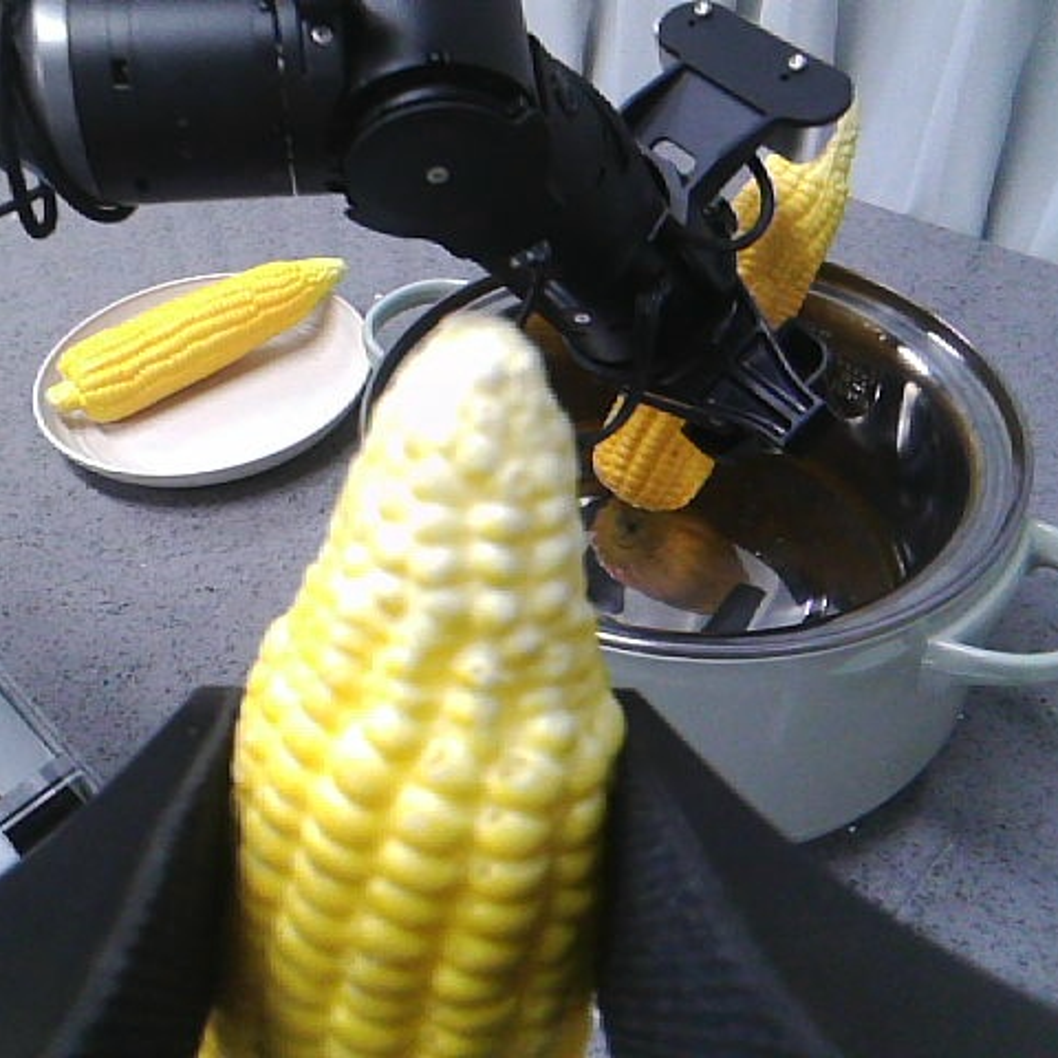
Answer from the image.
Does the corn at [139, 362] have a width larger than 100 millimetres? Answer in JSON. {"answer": false}
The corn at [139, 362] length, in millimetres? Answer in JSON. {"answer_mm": 190}
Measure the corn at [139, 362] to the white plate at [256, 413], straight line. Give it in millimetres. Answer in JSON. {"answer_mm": 71}
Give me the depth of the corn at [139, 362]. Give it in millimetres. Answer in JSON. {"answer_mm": 624}
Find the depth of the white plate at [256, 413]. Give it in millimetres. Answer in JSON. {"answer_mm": 637}
